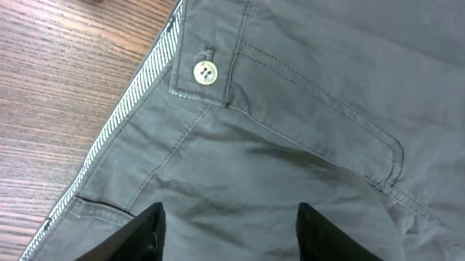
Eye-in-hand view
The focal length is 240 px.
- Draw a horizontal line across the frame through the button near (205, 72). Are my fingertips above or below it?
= below
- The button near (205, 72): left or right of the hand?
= left
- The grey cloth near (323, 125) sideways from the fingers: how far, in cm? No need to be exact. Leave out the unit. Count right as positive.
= 7
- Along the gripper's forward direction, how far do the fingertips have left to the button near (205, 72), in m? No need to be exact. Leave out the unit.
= 0.09
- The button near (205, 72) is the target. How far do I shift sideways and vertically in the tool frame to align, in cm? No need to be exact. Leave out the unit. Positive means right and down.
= -2, -4
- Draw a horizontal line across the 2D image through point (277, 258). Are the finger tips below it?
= no
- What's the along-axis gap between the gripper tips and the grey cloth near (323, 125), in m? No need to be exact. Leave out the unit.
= 0.10
